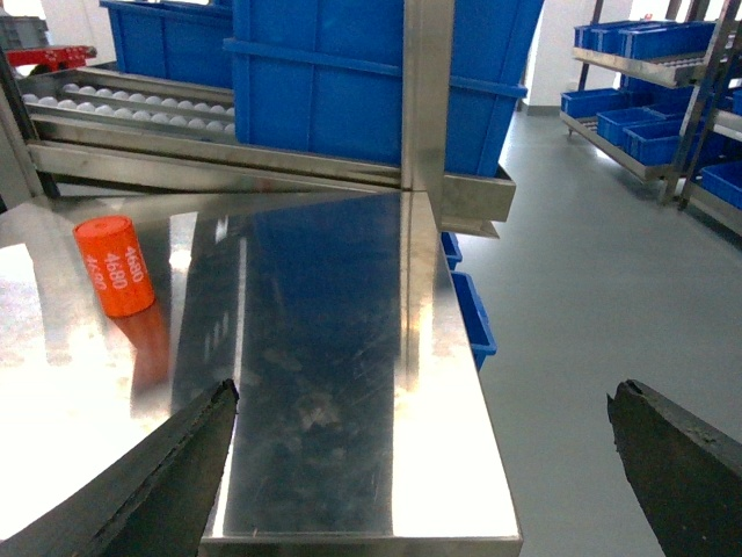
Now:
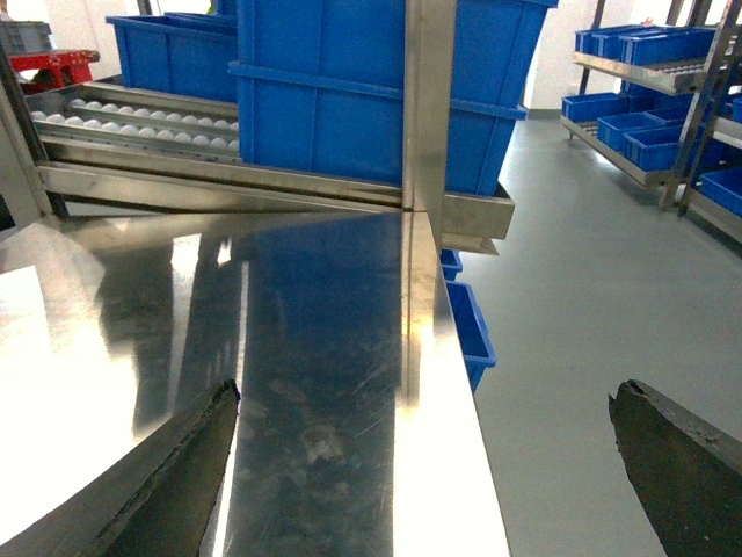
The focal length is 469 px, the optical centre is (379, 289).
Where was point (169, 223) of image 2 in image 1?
[164, 203]
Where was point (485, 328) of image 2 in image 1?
[485, 317]
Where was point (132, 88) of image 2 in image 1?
[127, 74]
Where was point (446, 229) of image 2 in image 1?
[446, 211]
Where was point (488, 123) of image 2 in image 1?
[489, 101]
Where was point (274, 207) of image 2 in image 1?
[270, 187]
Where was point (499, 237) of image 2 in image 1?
[499, 219]
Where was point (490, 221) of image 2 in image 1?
[491, 202]
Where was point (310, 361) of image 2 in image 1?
[306, 332]
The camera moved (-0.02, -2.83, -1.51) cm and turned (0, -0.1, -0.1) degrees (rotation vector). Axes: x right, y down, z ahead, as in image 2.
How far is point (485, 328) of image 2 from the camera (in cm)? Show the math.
In image 1: (485, 317)
Lens distortion: small
Corrected for the turn = (485, 317) rotated by (0, 0.1, 0.1) degrees = (486, 317)
Shift in y = 317 - 328 = -11 px
Pixels from centre = 317 - 289 = 28 px
Depth = (focal length * move down - pixels from centre * move ahead) / shift = (469 * (-2.83) - 28 * (-1.51)) / (-11) = (-1327.27 - (-42.28)) / (-11) = -1284.99 / (-11) = 116.8 cm
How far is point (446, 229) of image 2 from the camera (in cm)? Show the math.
In image 1: (446, 211)
Lens distortion: small
Corrected for the turn = (446, 211) rotated by (0, 0.1, 0.1) degrees = (447, 211)
Shift in y = 211 - 229 = -18 px
Pixels from centre = 211 - 289 = -78 px
Depth = (focal length * move down - pixels from centre * move ahead) / shift = (469 * (-2.83) - (-78) * (-1.51)) / (-18) = (-1327.27 - 117.78) / (-18) = -1445.05 / (-18) = 80.3 cm
